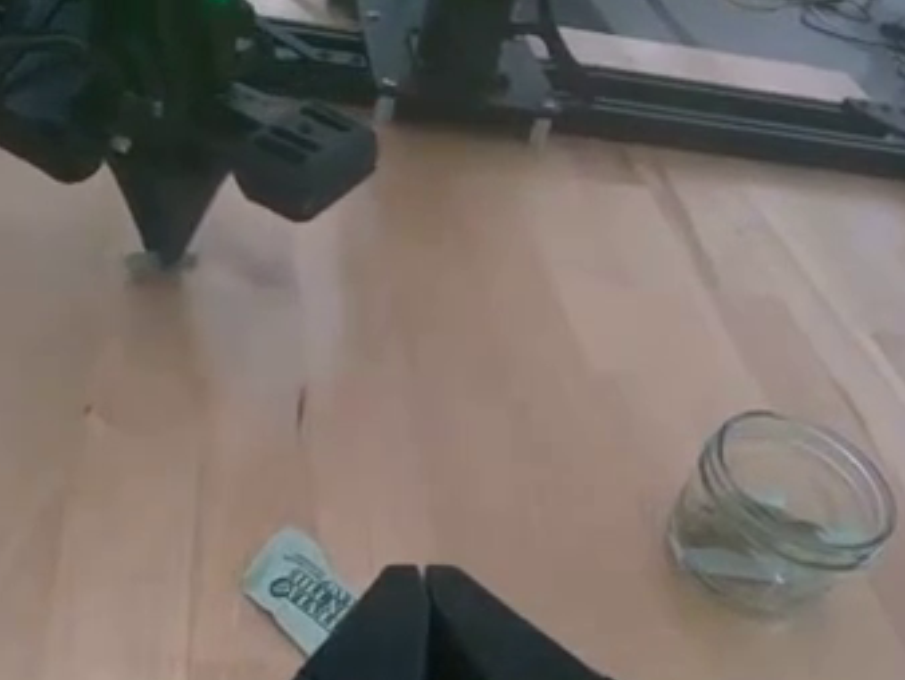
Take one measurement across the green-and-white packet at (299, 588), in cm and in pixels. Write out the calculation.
Real size ≈ 2.7 cm
Opposite edges: (274, 614), (325, 563)
Apparent size = sqrt((325 - 274)^2 + (614 - 563)^2) = 72 px
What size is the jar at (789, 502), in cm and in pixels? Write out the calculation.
Real size ≈ 8.0 cm
Opposite edges: (739, 604), (827, 429)
Apparent size = sqrt((827 - 739)^2 + (604 - 429)^2) = 196 px
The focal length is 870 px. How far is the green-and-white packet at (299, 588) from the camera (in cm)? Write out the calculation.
Depth = focal length * real size / apparent size = 870 * 2.7 / 72 = 32.6 cm
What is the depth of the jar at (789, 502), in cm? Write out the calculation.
Depth = focal length * real size / apparent size = 870 * 8.0 / 196 = 35.5 cm
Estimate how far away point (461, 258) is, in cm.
47.4
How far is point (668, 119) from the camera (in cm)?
60.5
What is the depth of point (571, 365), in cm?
42.8
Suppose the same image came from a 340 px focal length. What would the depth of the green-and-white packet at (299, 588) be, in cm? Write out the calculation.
Depth = focal length * real size / apparent size = 340 * 2.7 / 72 = 12.8 cm
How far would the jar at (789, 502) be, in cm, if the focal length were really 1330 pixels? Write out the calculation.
Depth = focal length * real size / apparent size = 1330 * 8.0 / 196 = 54.3 cm
